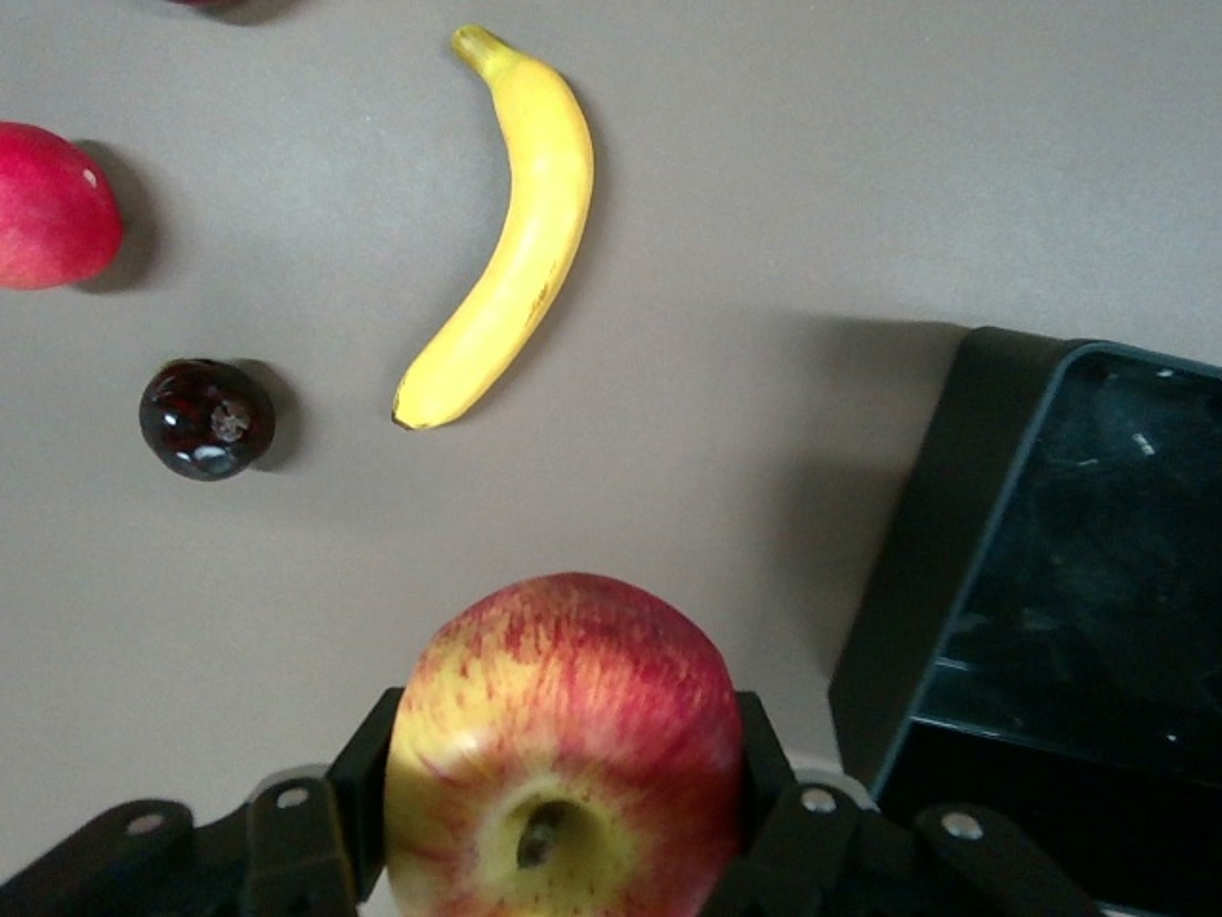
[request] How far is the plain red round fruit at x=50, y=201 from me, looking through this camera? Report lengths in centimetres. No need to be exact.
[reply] The plain red round fruit at x=50, y=201 appears at a camera distance of 33 centimetres.
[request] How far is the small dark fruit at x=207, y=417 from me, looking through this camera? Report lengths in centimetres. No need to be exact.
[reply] The small dark fruit at x=207, y=417 appears at a camera distance of 36 centimetres.
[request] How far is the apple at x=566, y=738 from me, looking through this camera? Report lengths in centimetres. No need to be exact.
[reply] The apple at x=566, y=738 appears at a camera distance of 12 centimetres.
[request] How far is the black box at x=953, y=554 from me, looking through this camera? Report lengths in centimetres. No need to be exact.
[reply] The black box at x=953, y=554 appears at a camera distance of 29 centimetres.
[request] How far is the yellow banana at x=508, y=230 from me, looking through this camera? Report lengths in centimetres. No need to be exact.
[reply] The yellow banana at x=508, y=230 appears at a camera distance of 34 centimetres.
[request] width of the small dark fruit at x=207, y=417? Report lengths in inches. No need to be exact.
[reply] The small dark fruit at x=207, y=417 is roughly 2 inches across.
